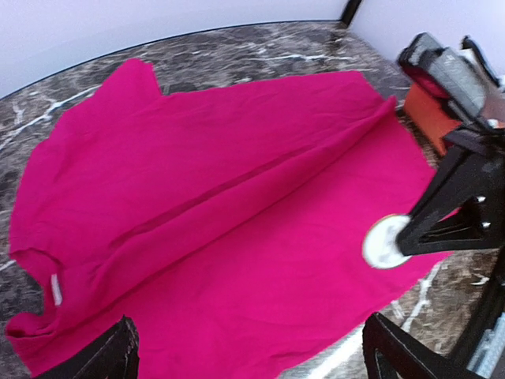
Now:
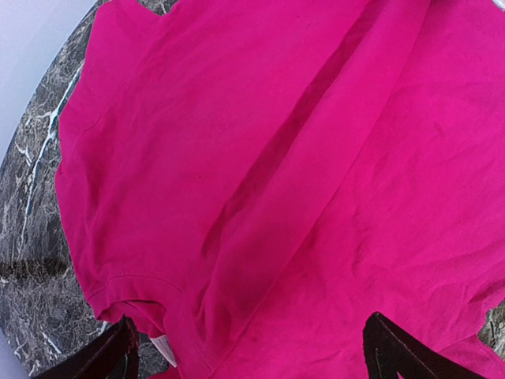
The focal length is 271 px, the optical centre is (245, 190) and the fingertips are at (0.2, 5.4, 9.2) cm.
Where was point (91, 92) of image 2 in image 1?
[93, 113]
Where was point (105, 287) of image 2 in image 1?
[29, 236]
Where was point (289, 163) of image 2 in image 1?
[177, 220]
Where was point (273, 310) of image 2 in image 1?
[136, 299]
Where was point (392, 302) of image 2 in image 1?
[212, 329]
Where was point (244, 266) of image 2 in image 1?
[126, 263]
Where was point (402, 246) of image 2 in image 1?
[230, 298]
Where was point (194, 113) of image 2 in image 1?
[147, 166]
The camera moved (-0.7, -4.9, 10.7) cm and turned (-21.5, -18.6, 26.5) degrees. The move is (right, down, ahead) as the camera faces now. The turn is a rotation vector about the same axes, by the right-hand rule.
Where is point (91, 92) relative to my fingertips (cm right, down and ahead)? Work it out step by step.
In image 1: (93, 113)
Lens distortion: too large to triangulate
Estimated depth ~ 22.5 cm
Right of the camera ~ -15.1 cm
Down from the camera ~ -9.6 cm
From the fingertips = (right, down, depth) - fingertips = (-15.1, -9.6, 22.5) - (0.2, 5.4, 9.2) = (-15.3, -15.0, 13.3) cm
Would the fingertips close on that exact spot? no
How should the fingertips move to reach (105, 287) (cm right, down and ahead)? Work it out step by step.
In image 1: (29, 236)
Lens distortion: too large to triangulate
Estimated depth ~ 19.8 cm
Right of the camera ~ -11.9 cm
Down from the camera ~ 8.2 cm
From the fingertips = (right, down, depth) - fingertips = (-11.9, 8.2, 19.8) - (0.2, 5.4, 9.2) = (-12.1, 2.8, 10.6) cm
Would the fingertips close on that exact spot? no
